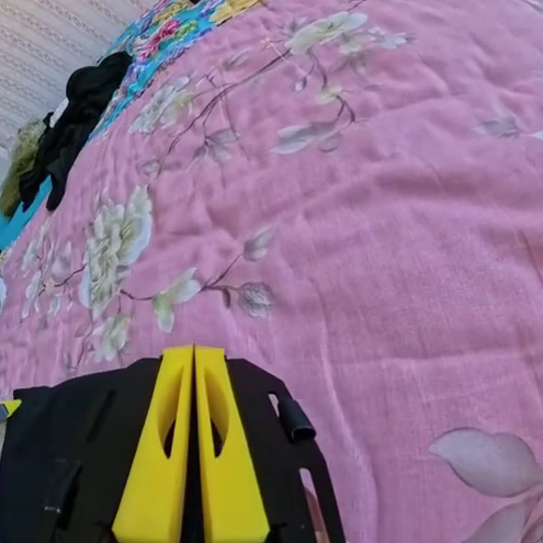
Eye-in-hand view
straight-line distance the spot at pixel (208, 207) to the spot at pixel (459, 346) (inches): 9
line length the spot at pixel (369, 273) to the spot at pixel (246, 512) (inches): 6
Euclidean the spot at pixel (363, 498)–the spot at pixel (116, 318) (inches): 11
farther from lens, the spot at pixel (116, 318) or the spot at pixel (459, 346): spot at pixel (116, 318)
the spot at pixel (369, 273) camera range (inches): 7
